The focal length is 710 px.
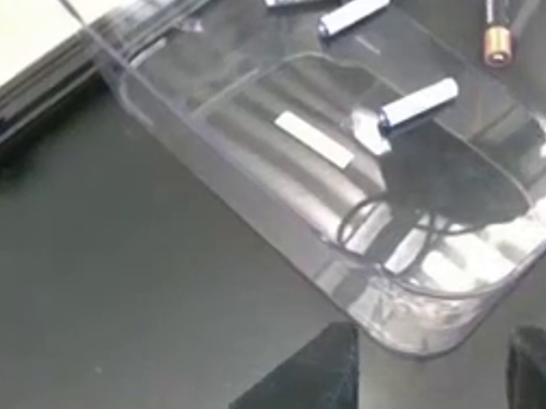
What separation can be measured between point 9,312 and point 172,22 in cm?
17.7

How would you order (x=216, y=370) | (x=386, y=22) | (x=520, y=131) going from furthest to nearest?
(x=386, y=22)
(x=520, y=131)
(x=216, y=370)

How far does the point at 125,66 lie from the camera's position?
1.245ft

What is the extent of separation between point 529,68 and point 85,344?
0.27 metres

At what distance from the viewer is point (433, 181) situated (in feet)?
1.14

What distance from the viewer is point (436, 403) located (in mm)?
296

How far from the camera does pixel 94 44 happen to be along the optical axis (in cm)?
38.5

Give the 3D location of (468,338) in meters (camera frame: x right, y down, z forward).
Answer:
(0.089, 0.061, 0.308)

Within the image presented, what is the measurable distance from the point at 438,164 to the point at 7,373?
0.22 m

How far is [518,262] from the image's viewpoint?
0.32 meters

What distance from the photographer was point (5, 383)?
32.4 centimetres

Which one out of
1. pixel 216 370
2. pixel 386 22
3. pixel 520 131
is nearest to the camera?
pixel 216 370

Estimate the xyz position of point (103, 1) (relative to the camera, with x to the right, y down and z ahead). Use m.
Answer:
(-0.085, -0.104, 0.382)

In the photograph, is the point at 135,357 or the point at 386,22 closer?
the point at 135,357

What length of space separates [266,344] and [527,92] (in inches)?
7.56

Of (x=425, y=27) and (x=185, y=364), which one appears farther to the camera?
(x=425, y=27)

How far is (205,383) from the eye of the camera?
313mm

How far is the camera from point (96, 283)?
0.34m

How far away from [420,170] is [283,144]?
0.07 metres

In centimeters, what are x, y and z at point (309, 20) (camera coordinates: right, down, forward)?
(2.2, -10.3, 40.4)

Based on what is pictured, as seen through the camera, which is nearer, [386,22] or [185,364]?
[185,364]

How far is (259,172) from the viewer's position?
360mm

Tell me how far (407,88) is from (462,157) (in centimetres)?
5.1
